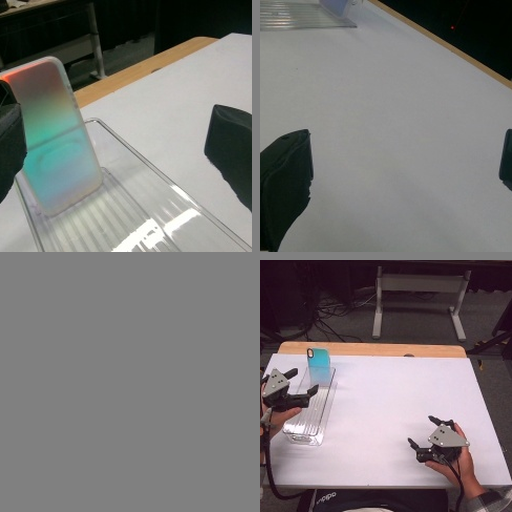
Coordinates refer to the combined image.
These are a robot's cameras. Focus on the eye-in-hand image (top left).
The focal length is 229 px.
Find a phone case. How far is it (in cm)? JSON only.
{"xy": [54, 138], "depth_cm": 22.1}
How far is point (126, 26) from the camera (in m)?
2.471
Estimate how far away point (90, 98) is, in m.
0.471
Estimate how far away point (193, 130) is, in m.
0.316
